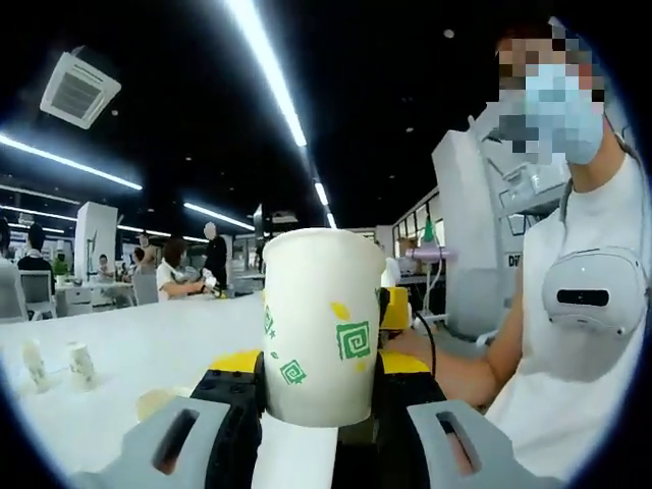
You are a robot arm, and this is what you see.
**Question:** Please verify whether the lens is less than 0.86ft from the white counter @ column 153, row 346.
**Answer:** no

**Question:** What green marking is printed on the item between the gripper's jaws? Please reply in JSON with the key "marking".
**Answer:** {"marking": "square spirals"}

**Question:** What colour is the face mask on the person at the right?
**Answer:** The face mask is light blue.

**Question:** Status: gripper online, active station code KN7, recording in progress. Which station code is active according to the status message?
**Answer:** Station code KN7.

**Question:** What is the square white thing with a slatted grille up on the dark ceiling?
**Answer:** It looks like a ceiling air conditioning unit or air vent.

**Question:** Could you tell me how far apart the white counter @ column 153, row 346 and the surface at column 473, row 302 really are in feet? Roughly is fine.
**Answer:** My estimate is 5ft.

